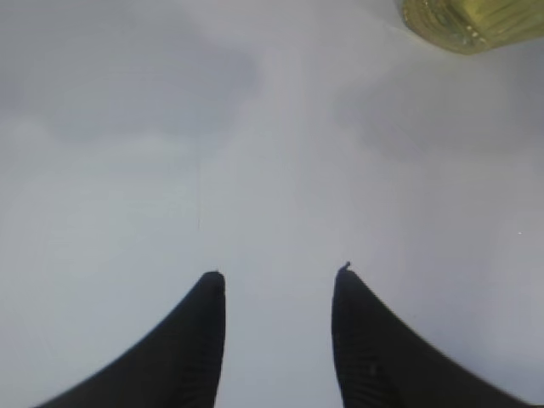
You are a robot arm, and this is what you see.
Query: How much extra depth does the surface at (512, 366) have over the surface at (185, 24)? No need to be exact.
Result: 58 millimeters
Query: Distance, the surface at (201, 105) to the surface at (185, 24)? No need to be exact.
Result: 46 millimeters
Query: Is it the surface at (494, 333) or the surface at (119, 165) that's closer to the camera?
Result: the surface at (119, 165)
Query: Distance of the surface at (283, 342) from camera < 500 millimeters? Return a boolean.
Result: true
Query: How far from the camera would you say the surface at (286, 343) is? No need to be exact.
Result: 283 millimeters
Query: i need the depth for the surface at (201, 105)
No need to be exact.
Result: 250 millimeters
